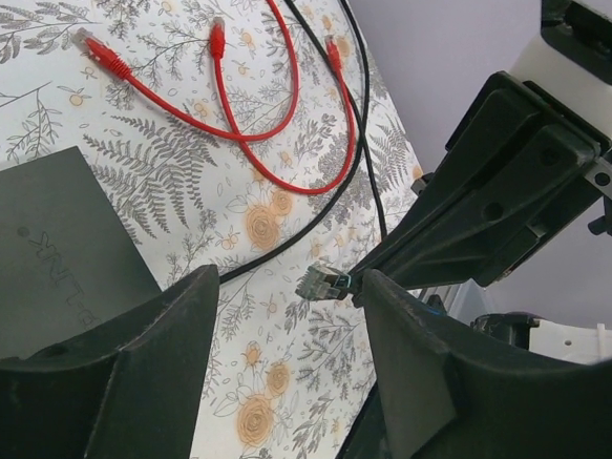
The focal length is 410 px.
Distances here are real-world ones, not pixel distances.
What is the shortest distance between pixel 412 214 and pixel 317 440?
0.948 ft

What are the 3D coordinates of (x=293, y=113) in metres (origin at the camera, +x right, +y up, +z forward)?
(-0.014, 0.130, 0.464)

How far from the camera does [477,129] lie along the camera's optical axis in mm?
197

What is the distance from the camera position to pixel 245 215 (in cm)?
38.4

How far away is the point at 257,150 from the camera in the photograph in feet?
1.350

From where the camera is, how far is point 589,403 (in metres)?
0.042

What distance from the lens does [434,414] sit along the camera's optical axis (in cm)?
7.5

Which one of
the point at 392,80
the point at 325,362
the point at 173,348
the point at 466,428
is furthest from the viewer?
the point at 392,80

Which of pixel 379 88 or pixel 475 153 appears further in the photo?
pixel 379 88

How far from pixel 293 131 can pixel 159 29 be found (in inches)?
6.70

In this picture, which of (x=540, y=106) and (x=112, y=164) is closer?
(x=540, y=106)

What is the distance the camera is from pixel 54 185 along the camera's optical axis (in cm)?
24.2

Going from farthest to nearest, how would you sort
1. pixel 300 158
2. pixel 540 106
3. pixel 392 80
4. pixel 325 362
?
pixel 392 80
pixel 300 158
pixel 325 362
pixel 540 106

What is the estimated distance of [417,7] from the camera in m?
0.608

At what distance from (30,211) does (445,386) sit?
24.5 centimetres

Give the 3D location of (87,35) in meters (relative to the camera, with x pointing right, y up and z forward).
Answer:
(-0.164, 0.146, 0.300)

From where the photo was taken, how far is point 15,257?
0.221 m

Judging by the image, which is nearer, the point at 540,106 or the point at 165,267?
the point at 540,106

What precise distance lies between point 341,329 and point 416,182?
0.239 metres

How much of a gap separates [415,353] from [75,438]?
0.063 meters

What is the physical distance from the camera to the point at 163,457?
88 mm

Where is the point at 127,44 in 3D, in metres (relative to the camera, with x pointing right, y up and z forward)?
(-0.144, 0.149, 0.323)

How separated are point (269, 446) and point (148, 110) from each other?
302 mm
